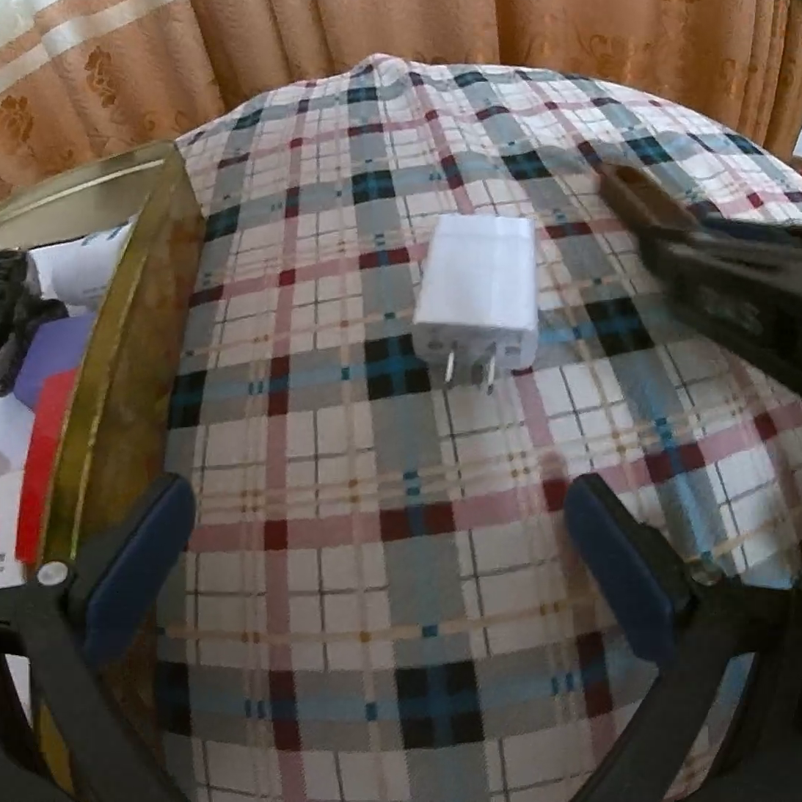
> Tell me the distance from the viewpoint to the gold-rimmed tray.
13.1 centimeters
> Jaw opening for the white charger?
3.8 centimeters
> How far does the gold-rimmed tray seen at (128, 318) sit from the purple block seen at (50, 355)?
5.0 centimeters
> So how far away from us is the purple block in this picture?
14.3 centimeters
